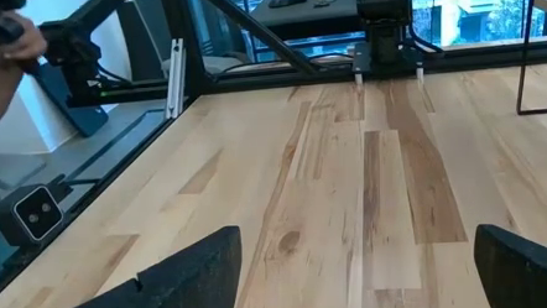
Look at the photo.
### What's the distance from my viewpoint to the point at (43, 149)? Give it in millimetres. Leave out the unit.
3084

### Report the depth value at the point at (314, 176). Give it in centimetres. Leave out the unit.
45.6

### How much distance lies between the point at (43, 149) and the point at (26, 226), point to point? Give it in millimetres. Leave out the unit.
3015

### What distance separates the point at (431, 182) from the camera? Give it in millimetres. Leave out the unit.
398

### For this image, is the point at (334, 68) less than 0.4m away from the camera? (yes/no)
No

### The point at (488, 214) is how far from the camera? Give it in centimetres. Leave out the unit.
33.7

